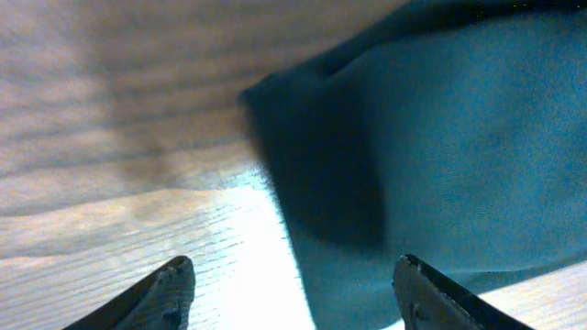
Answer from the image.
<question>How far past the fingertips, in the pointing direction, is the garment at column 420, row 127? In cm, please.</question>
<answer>5.7 centimetres.</answer>
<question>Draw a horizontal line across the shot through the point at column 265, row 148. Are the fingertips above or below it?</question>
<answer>Below.</answer>
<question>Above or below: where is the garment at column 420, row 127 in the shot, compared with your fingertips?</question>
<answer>Above.</answer>
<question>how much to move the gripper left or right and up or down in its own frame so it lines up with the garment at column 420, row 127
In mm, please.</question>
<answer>57 millimetres right, 28 millimetres up.</answer>
